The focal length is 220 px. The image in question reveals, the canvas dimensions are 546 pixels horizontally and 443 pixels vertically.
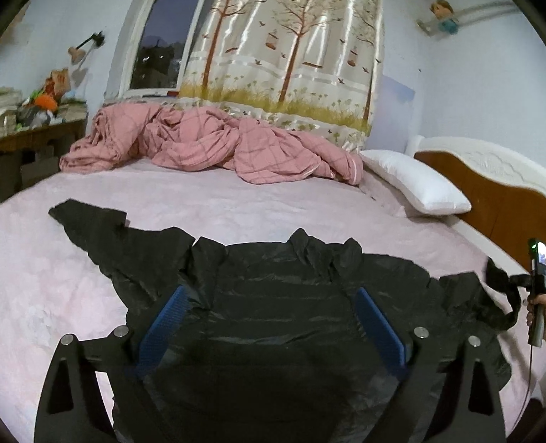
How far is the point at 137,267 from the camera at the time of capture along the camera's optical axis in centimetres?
24.8

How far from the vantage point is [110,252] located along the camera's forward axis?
0.256 metres

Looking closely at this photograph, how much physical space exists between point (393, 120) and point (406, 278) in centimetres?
130.3

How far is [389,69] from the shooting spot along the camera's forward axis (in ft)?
3.511

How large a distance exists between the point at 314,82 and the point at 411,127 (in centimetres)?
79.8

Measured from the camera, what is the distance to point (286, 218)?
59.9cm

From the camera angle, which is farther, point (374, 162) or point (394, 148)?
point (394, 148)

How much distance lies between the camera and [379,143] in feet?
4.249

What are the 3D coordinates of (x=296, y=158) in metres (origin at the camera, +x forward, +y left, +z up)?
(1.019, -0.115, 0.301)

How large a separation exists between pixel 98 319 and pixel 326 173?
1116 mm

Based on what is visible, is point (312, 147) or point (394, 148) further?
point (394, 148)

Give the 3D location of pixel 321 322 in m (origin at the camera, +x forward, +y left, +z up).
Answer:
(0.265, -0.065, -0.134)

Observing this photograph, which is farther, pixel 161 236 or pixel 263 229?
pixel 263 229

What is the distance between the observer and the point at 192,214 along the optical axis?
20.21 inches

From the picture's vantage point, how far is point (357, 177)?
111.2cm

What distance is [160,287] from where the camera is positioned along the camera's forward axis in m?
0.233

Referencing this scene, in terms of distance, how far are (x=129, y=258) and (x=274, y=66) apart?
4.093 ft
